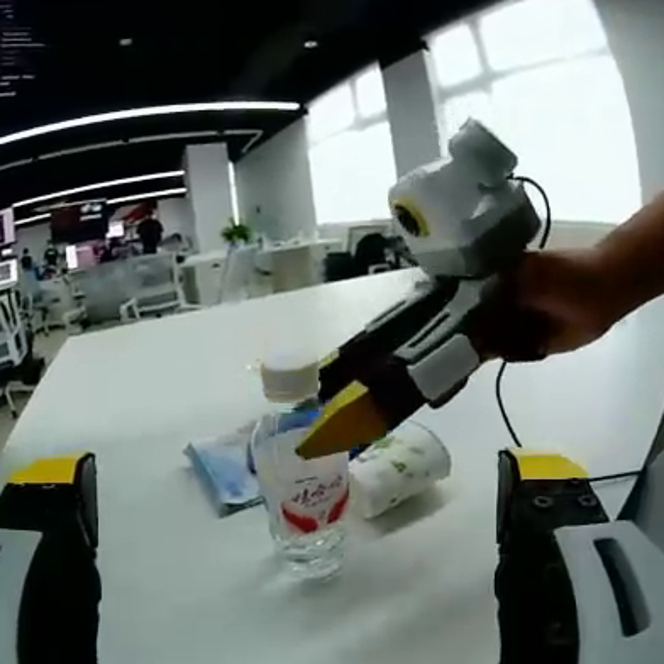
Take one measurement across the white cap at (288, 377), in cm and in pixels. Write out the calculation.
Physical size ~ 2.8 cm
Opposite edges: (261, 377), (317, 377)
Apparent size = 317 - 261 = 56 px
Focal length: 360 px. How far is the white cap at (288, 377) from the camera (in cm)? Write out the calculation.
Distance from the camera = focal length * physical size / apparent size = 360 * 2.8 / 56 = 18.0 cm
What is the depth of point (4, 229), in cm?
248.0
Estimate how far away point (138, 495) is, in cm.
32.1
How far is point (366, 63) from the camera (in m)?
3.314
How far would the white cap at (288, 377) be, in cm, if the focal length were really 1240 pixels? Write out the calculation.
Distance from the camera = focal length * physical size / apparent size = 1240 * 2.8 / 56 = 62.0 cm
